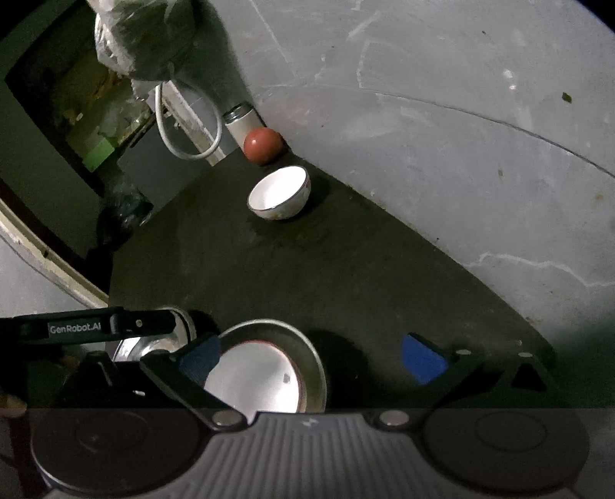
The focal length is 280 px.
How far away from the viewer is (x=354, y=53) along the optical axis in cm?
16.3

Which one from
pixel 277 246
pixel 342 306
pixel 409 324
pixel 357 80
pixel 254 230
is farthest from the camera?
pixel 254 230

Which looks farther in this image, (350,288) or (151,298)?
(151,298)

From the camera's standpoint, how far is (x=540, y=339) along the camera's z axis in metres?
0.163

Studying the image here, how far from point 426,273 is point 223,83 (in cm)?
63.2

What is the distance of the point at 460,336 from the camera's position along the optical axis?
0.198m

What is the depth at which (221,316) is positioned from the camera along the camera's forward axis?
0.324 meters

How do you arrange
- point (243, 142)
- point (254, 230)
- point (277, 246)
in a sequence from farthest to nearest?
point (243, 142)
point (254, 230)
point (277, 246)

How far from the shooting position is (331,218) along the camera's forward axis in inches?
13.52

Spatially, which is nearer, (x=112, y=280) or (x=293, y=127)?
(x=293, y=127)

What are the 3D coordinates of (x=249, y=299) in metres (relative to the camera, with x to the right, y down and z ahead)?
(-0.072, 0.039, 0.322)

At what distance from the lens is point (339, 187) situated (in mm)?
374

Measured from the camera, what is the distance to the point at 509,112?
0.098m

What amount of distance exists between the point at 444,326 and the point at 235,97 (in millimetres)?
643

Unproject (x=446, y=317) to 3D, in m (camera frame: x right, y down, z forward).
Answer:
(0.110, 0.043, 0.213)

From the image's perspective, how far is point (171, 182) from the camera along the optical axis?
1156mm

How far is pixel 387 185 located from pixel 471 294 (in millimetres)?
137

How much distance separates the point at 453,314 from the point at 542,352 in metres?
0.085

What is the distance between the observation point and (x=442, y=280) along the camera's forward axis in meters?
0.234

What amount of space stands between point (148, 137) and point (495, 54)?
1274 millimetres

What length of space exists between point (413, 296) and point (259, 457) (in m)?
0.220

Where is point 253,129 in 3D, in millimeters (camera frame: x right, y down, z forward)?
(-119, -276, 521)

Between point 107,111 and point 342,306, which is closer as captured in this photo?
point 342,306
